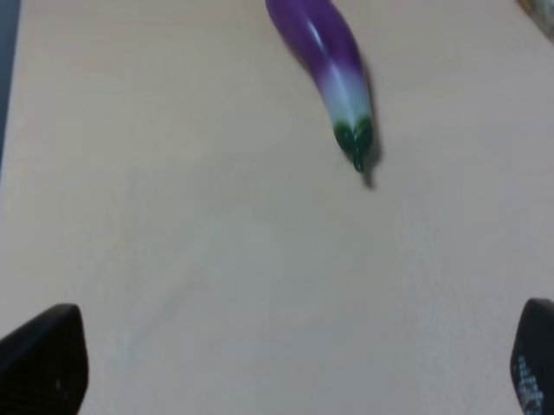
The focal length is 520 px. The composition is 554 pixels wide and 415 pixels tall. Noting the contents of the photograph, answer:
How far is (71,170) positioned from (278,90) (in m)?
0.175

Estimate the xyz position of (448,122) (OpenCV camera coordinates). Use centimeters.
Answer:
(13.0, -6.1, 40.0)

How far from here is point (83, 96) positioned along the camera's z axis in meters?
0.444

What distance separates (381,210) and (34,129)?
0.281 metres

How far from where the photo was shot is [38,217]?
0.378 m

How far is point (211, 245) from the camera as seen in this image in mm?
355

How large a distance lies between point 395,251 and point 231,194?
121 mm

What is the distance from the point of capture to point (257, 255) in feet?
1.141

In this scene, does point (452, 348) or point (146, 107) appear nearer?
point (452, 348)

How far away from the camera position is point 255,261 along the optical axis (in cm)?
34.5

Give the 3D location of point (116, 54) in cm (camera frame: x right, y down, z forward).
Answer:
(-14.2, -13.2, 47.0)

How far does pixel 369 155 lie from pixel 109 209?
0.192 meters

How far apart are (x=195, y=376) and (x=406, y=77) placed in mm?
283

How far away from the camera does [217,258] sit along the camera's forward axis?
0.349 meters

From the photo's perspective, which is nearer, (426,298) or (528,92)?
(426,298)

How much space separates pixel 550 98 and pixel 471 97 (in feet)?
0.190

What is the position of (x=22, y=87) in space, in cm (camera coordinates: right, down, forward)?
(-21.6, -9.8, 45.4)

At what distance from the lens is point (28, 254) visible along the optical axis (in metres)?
0.361

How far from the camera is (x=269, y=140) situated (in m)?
0.405

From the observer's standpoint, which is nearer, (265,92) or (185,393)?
(185,393)

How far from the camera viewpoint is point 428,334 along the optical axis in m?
0.309
